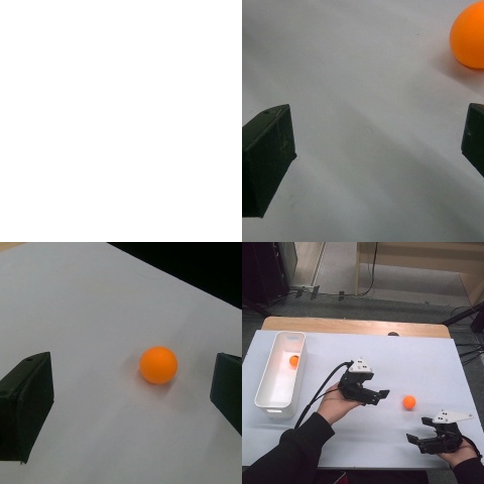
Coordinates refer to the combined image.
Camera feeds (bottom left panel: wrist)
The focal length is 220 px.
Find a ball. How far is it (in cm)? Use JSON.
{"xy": [158, 365], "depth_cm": 21.9}
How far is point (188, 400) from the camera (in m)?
0.239
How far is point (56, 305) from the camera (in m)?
0.293
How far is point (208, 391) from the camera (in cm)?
25.2
